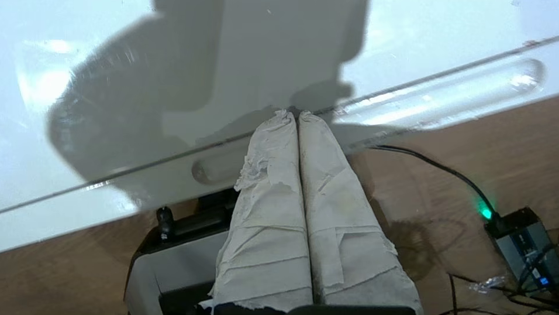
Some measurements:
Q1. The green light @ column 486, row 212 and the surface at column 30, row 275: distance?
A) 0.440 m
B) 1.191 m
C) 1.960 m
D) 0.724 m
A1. B) 1.191 m

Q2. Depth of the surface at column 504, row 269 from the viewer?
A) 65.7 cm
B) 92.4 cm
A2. B) 92.4 cm

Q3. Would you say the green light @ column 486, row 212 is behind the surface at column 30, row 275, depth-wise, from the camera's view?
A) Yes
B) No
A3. B) No

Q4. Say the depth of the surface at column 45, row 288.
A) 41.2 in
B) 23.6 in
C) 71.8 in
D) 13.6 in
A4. A) 41.2 in

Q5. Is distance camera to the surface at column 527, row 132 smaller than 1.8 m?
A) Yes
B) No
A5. A) Yes

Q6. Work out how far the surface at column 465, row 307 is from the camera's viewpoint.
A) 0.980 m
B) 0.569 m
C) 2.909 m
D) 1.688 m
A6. A) 0.980 m

